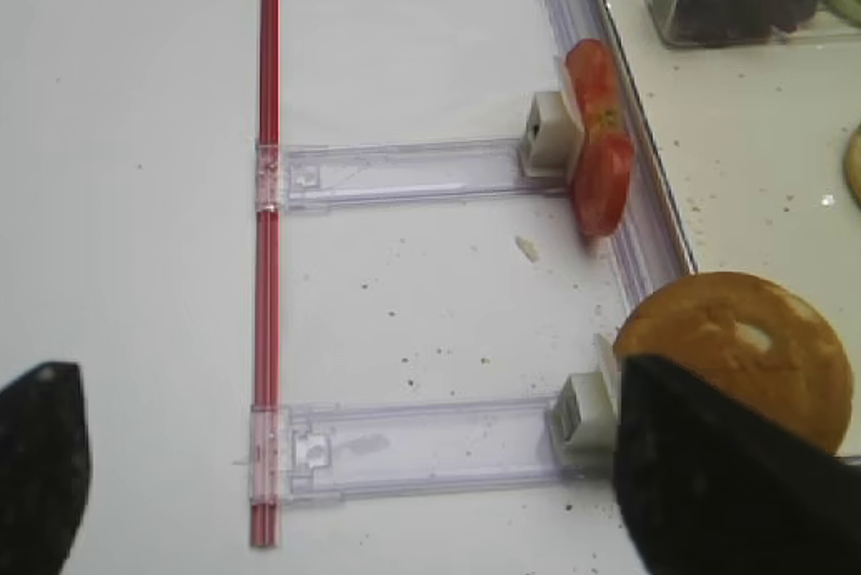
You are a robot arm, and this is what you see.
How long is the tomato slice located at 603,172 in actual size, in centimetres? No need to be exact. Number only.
4
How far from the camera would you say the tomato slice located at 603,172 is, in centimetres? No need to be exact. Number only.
35
